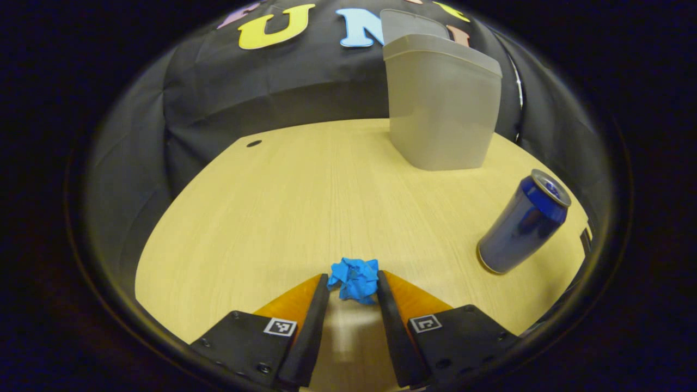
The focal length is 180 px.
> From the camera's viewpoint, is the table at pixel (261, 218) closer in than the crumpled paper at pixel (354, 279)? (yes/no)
No
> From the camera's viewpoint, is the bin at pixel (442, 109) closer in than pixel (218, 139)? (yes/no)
Yes
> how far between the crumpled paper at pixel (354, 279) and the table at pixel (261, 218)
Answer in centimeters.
17.5
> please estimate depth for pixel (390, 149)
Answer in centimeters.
38.2
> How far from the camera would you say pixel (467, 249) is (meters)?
0.165
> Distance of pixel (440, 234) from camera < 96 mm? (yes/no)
No
